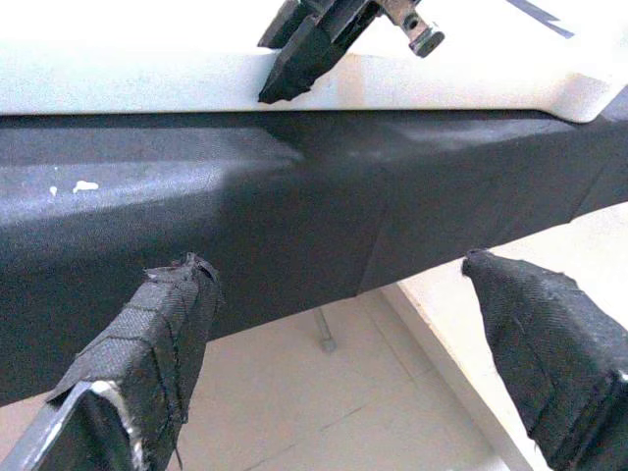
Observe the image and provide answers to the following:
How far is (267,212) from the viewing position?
0.213 meters

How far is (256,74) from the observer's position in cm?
21.9

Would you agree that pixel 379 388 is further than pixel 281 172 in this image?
Yes

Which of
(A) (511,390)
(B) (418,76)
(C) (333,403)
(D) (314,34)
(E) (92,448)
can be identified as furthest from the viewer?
(C) (333,403)

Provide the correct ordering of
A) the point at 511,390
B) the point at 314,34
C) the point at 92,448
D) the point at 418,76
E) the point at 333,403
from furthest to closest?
the point at 333,403, the point at 418,76, the point at 314,34, the point at 511,390, the point at 92,448

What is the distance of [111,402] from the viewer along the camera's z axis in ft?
0.193

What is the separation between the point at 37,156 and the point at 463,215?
10.79 inches

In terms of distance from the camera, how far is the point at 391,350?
930mm

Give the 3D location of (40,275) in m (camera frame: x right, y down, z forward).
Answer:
(-0.119, 0.017, 0.168)

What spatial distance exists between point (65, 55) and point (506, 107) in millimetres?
306

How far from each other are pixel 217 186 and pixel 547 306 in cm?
15.9

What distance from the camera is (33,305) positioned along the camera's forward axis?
0.573ft

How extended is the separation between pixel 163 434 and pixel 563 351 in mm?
73

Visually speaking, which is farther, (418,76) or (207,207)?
(418,76)

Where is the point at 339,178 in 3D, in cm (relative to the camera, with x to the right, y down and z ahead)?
(1.1, -3.2, 22.4)

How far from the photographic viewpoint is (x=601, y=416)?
0.061m

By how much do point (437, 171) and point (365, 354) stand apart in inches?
28.32

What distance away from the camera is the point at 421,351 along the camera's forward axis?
948 millimetres

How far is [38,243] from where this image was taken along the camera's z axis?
163 mm

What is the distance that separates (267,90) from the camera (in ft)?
0.712

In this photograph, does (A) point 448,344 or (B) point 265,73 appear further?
(A) point 448,344

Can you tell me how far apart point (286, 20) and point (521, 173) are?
22.2 centimetres

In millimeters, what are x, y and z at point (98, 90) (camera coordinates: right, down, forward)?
(-108, -71, 194)
